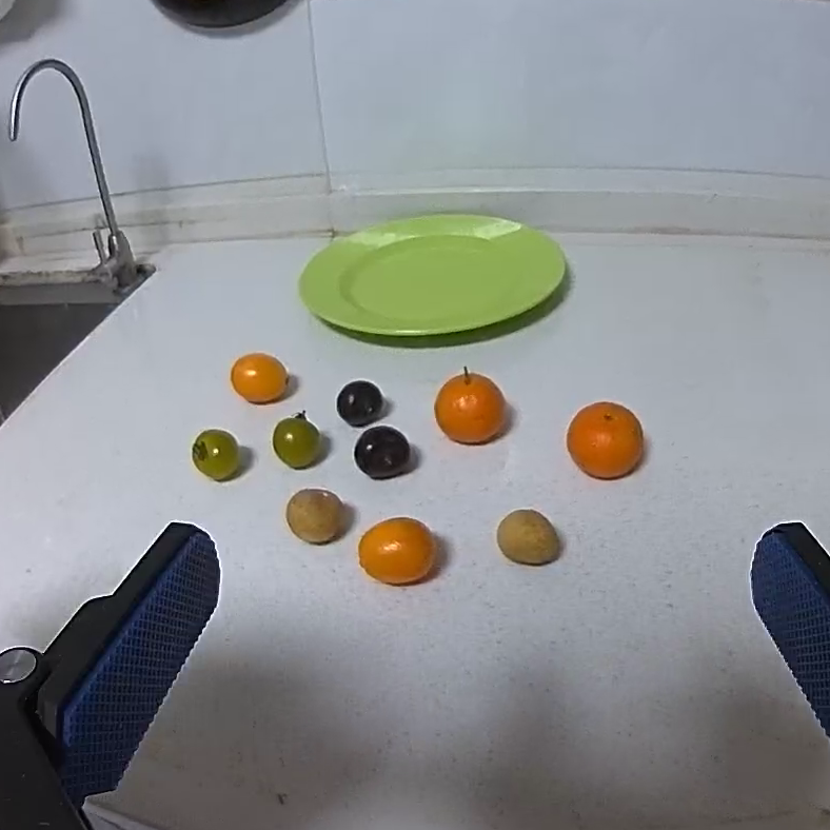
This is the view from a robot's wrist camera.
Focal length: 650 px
Edge to edge, the orange fruit at [601, 438] spans 41 millimetres.
Looking at the orange fruit at [601, 438] and the green plate, the camera sits closer to the orange fruit.
The camera depth at the brownish round fruit at [526, 538] is 285 millimetres.
